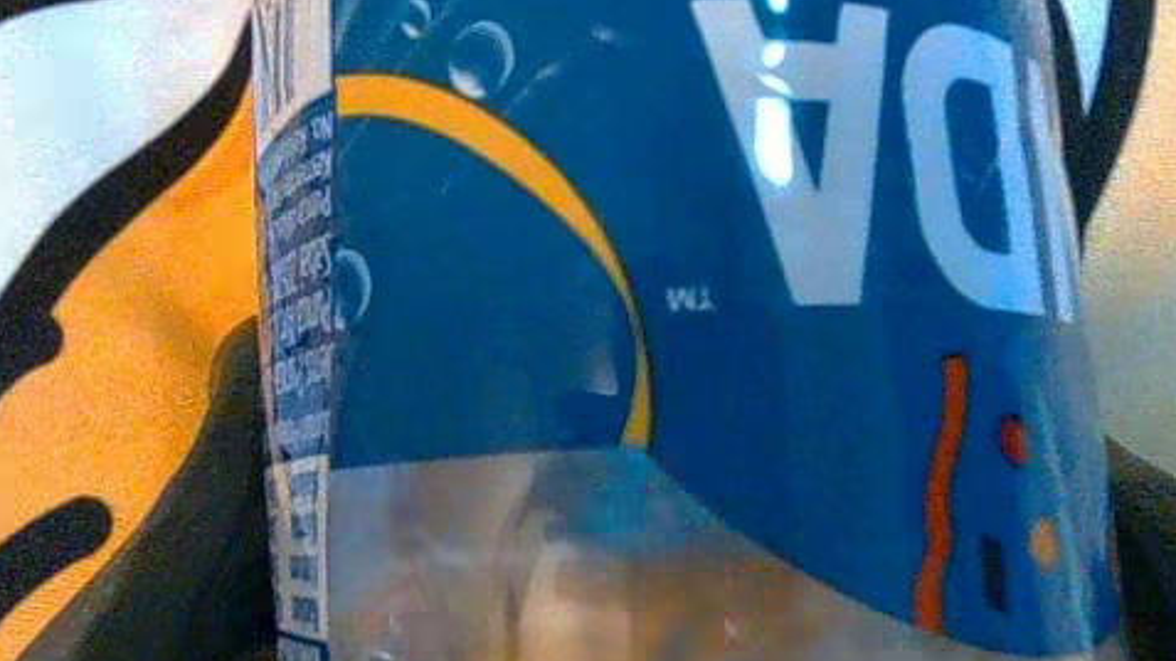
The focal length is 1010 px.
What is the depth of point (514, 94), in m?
0.061
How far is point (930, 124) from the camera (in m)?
0.063
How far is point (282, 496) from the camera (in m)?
0.070
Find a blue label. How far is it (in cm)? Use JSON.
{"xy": [718, 213], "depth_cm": 6.0}
